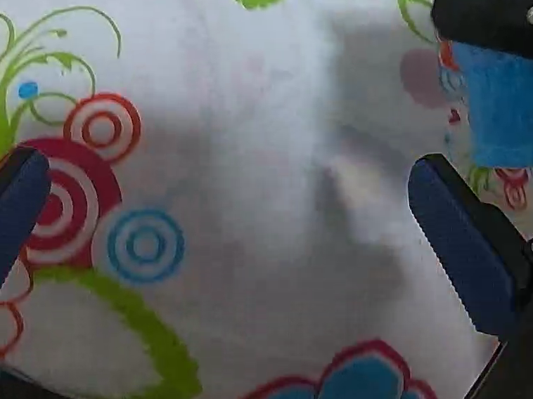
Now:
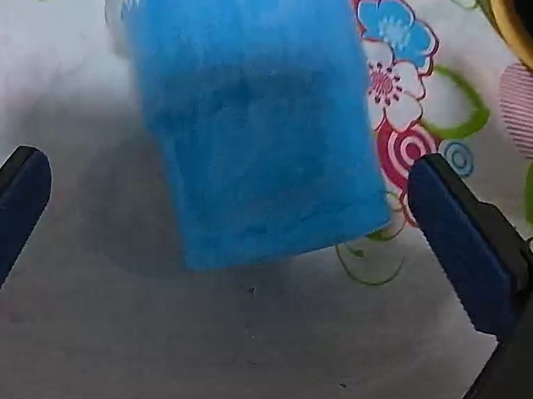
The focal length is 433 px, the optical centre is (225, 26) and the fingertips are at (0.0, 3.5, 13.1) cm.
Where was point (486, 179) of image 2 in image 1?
out of view
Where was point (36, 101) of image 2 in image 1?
[262, 98]
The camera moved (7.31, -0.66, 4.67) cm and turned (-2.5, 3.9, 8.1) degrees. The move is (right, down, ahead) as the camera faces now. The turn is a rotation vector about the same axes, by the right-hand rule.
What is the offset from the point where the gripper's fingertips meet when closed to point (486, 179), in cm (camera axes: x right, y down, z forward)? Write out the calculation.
Match in image 1: out of view, so can't triangulate
Depth ≈ 14.1 cm
Right of the camera ≈ 10.3 cm
Down from the camera ≈ 6.1 cm
Offset = (right, down, depth) - fingertips = (10.3, 6.1, 14.1) - (0.0, 3.5, 13.1) = (10.3, 2.6, 1.0) cm
If I closed now, would that point be between the fingertips? no
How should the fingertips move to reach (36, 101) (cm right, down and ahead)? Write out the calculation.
Match in image 1: (262, 98)
Lens distortion: too large to triangulate
Depth ≈ 14.0 cm
Right of the camera ≈ -6.6 cm
Down from the camera ≈ 2.6 cm
Offset = (right, down, depth) - fingertips = (-6.6, 2.6, 14.0) - (0.0, 3.5, 13.1) = (-6.6, -0.9, 0.9) cm
If I closed now, would that point be between the fingertips? no
